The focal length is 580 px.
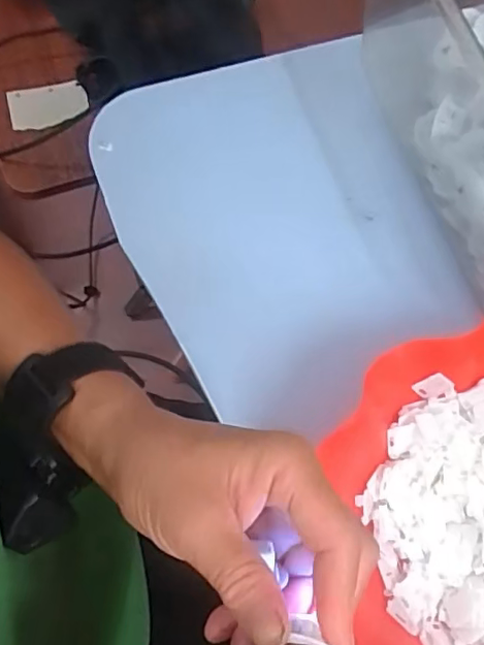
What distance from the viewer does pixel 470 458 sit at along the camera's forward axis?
13.05 inches

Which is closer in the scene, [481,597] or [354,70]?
[481,597]

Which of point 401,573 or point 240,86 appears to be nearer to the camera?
point 401,573

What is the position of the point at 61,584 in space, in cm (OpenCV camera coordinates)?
(-10.5, 15.4, 34.0)

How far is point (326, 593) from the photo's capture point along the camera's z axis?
0.680 feet

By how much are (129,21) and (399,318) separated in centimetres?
49.7

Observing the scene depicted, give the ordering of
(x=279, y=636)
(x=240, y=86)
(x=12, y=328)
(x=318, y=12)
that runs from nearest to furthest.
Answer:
(x=279, y=636)
(x=12, y=328)
(x=240, y=86)
(x=318, y=12)

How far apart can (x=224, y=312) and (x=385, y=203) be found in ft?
0.469

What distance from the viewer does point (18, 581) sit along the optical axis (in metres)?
0.282

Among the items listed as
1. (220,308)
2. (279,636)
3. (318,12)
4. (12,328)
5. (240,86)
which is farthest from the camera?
(318,12)

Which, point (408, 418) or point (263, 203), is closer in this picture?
point (408, 418)

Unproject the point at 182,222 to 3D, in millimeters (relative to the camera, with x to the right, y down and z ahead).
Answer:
(-42, -71, 430)

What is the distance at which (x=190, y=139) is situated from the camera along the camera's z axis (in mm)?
454

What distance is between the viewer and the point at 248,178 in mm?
449

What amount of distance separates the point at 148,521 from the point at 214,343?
18.5 centimetres

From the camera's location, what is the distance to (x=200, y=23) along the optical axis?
0.648m

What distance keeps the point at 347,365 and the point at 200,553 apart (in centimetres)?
20.7

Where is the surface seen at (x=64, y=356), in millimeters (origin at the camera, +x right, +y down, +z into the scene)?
(-84, 17, 284)

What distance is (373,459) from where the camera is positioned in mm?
332

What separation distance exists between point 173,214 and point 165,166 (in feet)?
0.132

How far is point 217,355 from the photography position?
39.6 cm

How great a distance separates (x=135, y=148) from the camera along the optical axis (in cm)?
44.4

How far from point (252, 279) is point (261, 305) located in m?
0.022
